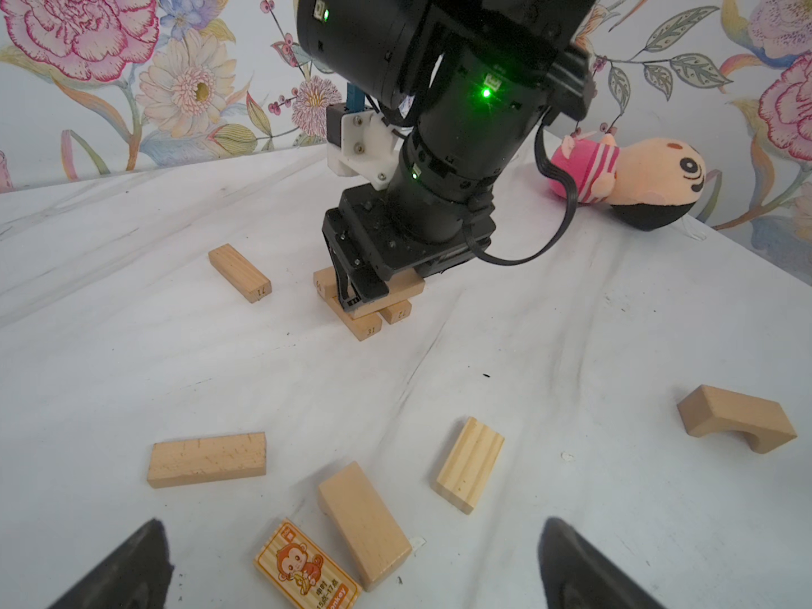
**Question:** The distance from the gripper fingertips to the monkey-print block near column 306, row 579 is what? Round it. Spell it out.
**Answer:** Fifteen centimetres.

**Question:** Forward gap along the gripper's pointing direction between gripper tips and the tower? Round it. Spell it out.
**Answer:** Twenty-five centimetres.

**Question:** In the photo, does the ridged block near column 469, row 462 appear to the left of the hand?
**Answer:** No.

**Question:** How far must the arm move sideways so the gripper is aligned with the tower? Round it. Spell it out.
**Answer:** One centimetre to the right.

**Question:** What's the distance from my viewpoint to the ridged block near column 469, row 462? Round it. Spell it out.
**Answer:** Twenty-seven centimetres.

